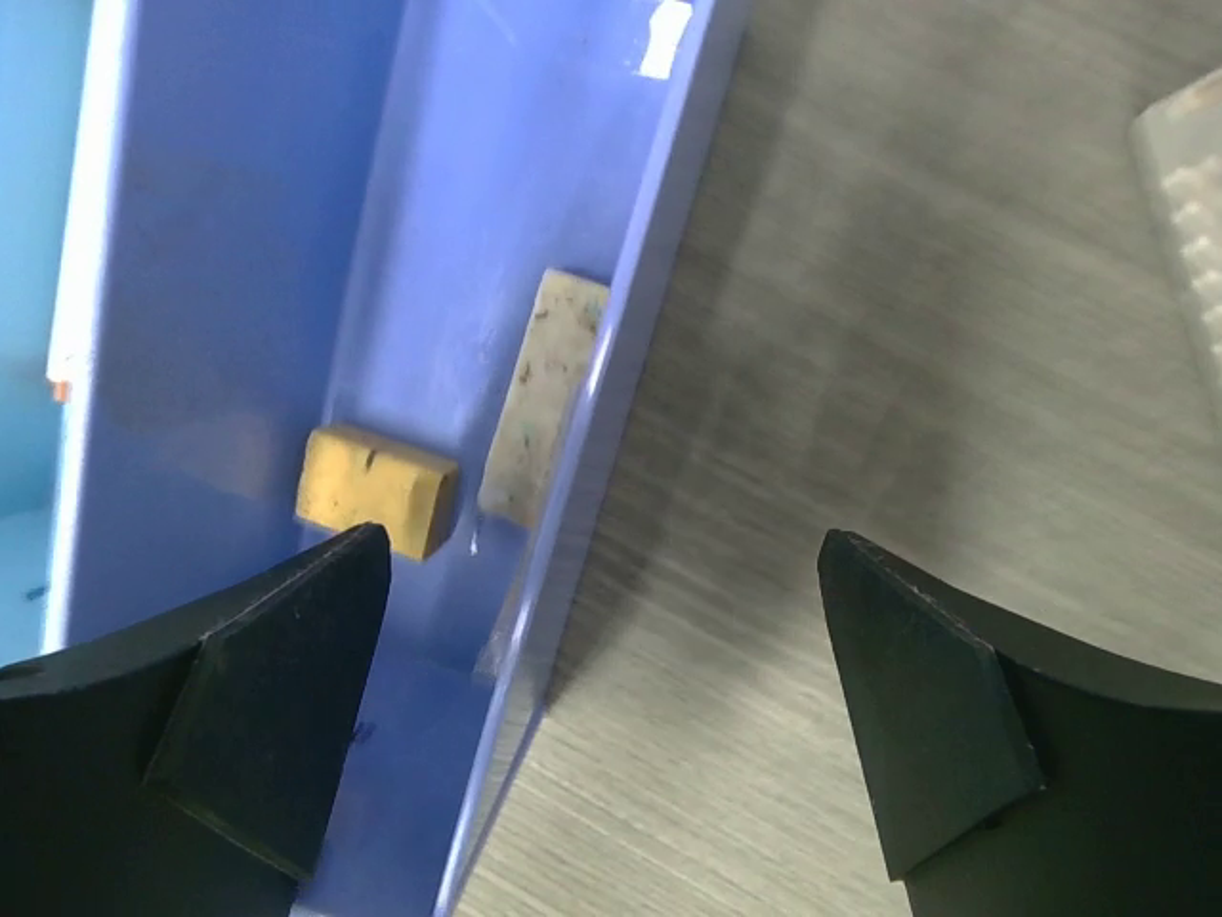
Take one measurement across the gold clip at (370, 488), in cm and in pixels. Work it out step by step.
True size: about 3.5 cm
Endpoints: (304, 465), (454, 517)
Size in the image = sqrt((454 - 304)^2 + (517 - 465)^2) = 159 px
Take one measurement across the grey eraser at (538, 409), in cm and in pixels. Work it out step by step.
True size: about 5.4 cm
Endpoints: (506, 518), (579, 276)
Size in the image = sqrt((579 - 506)^2 + (518 - 276)^2) = 253 px
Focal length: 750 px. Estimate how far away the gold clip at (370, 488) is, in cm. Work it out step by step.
Depth = focal length * true size / size in the image = 750 * 3.5 / 159 = 16.5 cm
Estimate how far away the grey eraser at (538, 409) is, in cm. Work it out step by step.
Depth = focal length * true size / size in the image = 750 * 5.4 / 253 = 16.0 cm
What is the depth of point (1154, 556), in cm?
15.2
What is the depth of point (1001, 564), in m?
0.158
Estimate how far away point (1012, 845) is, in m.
0.079
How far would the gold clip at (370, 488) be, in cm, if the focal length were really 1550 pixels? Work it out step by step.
Depth = focal length * true size / size in the image = 1550 * 3.5 / 159 = 34.1 cm
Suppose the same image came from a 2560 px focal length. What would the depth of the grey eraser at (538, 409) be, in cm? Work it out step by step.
Depth = focal length * true size / size in the image = 2560 * 5.4 / 253 = 54.6 cm
